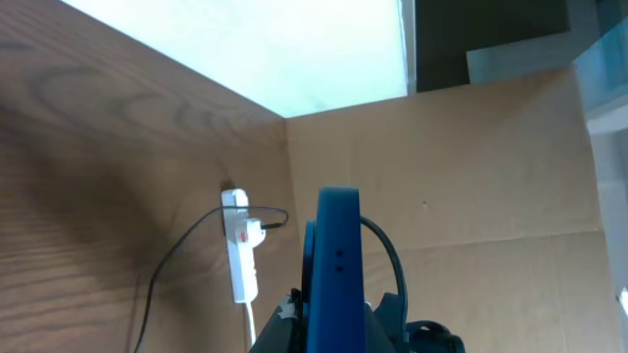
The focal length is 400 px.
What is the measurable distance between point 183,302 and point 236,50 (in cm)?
38.4

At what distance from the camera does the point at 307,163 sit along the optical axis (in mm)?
1122

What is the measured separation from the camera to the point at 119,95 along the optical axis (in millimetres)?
506

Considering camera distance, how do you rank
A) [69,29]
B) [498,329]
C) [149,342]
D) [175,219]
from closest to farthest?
[69,29]
[149,342]
[175,219]
[498,329]

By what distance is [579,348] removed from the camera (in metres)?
0.90

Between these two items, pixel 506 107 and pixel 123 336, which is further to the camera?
pixel 506 107

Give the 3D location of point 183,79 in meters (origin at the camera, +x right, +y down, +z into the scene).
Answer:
(-0.213, -0.158, 0.655)

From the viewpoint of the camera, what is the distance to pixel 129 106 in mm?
520

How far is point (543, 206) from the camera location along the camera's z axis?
935mm

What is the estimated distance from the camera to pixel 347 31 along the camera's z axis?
0.59m

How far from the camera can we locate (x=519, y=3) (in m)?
2.40

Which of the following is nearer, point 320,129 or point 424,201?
point 424,201

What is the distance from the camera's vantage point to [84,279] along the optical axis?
41.3cm

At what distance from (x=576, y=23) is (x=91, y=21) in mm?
3182

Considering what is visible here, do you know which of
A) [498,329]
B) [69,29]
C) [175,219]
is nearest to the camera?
[69,29]

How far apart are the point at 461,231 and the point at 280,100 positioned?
56.0 centimetres

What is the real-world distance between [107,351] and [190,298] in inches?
6.43

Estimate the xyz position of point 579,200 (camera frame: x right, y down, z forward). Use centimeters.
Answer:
(63.3, 5.7, 91.1)

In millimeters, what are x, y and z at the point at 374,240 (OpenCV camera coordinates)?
(164, 173, 1066)

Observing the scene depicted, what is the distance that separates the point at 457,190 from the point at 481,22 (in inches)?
72.99

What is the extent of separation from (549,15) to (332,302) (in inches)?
121.74

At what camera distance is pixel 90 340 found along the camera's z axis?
40.8cm

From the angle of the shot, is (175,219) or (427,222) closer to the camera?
(175,219)
